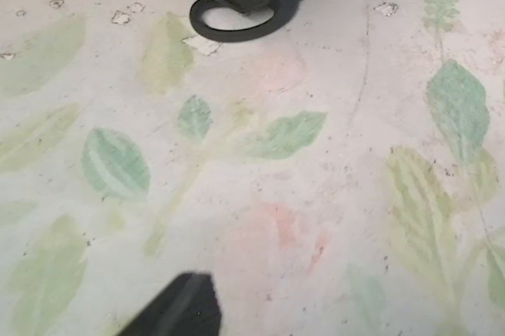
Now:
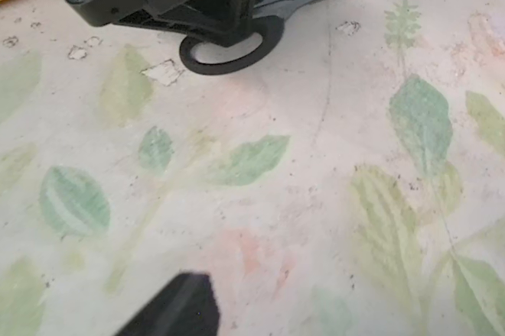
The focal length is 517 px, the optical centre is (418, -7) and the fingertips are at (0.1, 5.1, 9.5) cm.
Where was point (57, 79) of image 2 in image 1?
[101, 42]
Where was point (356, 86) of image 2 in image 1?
[393, 67]
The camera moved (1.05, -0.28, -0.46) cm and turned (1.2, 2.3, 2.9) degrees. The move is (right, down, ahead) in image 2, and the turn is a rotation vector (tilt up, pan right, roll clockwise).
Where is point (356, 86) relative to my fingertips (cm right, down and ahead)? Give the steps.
In image 1: (393, 67)
Lens distortion: small
Without the rotation = (393, 67) rotated by (-1.2, -2.3, -2.9) degrees = (376, 80)
Shift in x = 376 − 356 = 20 px
Pixels from centre = 376 − 418 = -42 px
Depth = (focal length × move right − pixels from centre × move ahead) ÷ shift = (517 × 1.05 − (-42) × (-0.46)) ÷ 20 = (542.85 − 19.32) ÷ 20 = 523.53 ÷ 20 = 26.2 cm
Right of the camera ≈ -3.2 cm
Down from the camera ≈ 4.4 cm
Offset = (right, down, depth) − fingertips = (-3.2, 4.4, 26.2) − (0.1, 5.1, 9.5) = (-3.3, -0.7, 16.7) cm
Is that point where the fingertips would close? no
